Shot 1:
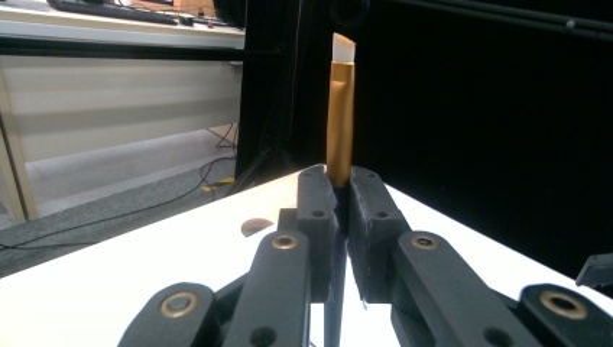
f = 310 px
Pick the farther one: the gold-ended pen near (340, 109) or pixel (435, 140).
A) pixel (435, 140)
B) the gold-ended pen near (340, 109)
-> A
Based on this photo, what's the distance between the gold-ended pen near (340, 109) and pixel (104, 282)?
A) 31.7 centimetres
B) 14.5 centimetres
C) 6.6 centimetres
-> A
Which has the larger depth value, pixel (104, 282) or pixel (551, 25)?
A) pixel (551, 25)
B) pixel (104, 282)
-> A
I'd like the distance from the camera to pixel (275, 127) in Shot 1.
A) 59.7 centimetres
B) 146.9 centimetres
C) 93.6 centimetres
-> B
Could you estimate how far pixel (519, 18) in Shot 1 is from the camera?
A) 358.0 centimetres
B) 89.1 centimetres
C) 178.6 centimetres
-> B
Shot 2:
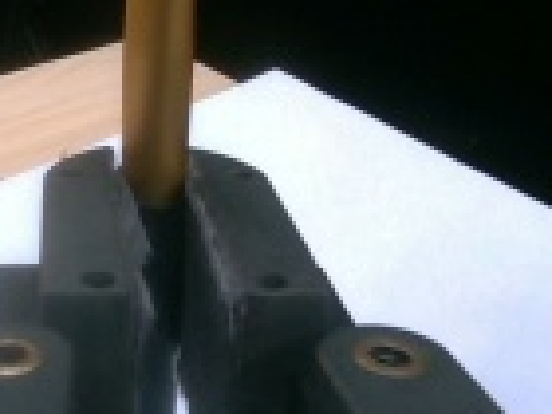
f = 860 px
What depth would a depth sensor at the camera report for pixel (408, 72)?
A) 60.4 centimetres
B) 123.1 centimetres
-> B
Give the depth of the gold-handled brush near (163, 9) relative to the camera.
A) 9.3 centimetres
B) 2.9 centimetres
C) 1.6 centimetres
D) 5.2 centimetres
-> A
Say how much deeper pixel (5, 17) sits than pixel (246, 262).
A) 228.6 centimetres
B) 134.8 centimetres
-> B
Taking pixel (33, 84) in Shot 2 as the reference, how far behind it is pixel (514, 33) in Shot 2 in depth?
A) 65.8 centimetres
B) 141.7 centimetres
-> A
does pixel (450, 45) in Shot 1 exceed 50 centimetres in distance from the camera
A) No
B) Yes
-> B
